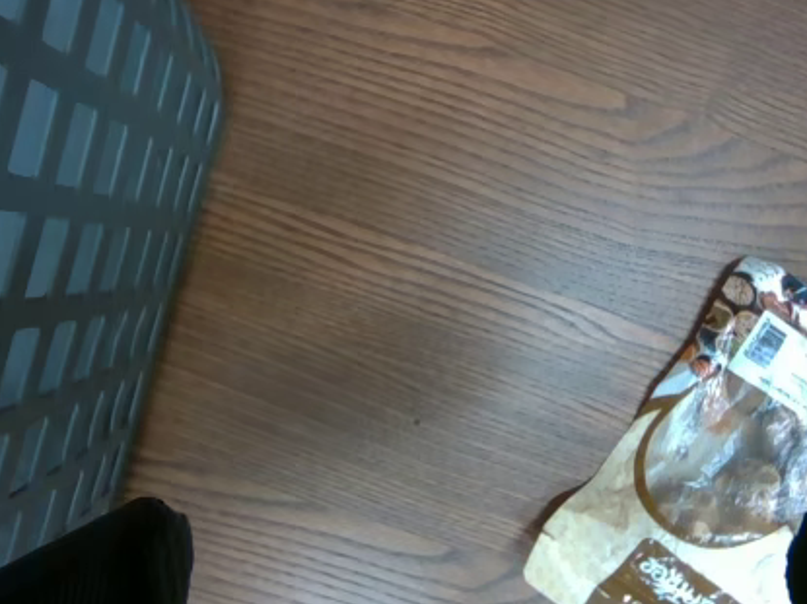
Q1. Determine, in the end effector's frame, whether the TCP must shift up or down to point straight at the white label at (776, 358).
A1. down

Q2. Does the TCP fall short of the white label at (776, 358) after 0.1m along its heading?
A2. yep

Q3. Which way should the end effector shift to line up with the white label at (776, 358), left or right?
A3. right

